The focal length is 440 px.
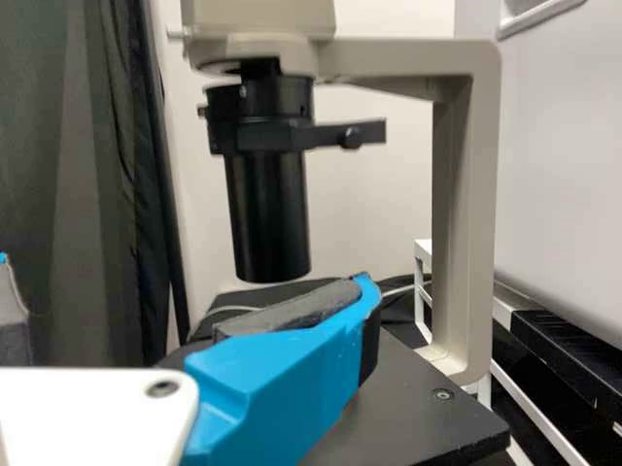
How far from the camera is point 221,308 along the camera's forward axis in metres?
1.034

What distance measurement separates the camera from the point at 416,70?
25.6cm

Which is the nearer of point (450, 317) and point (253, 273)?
point (253, 273)

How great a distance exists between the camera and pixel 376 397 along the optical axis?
0.274m

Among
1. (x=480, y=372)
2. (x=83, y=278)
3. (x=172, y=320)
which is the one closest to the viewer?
(x=480, y=372)

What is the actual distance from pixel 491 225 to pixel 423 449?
15.3 cm

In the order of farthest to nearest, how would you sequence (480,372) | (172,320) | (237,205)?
1. (172,320)
2. (480,372)
3. (237,205)

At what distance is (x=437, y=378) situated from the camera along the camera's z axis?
0.956 feet

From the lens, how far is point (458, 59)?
0.265 meters

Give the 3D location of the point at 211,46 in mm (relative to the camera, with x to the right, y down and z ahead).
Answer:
(-44, -83, 199)

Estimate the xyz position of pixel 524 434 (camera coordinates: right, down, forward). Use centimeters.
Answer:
(25.6, 24.3, 52.0)

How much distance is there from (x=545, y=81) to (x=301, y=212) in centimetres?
26.3

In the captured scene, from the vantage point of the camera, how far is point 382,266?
1.159m

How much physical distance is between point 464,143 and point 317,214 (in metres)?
0.826

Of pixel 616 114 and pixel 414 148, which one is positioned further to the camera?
pixel 414 148

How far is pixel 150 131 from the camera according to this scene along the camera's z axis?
37.99 inches

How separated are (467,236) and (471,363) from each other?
0.097 m

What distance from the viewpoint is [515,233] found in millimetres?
429

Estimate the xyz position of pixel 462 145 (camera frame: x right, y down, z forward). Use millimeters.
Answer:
(102, -56, 290)

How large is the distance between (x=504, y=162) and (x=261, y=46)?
32.0cm

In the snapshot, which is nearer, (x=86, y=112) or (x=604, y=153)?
(x=604, y=153)

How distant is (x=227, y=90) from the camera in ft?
0.719

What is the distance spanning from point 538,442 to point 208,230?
797 mm
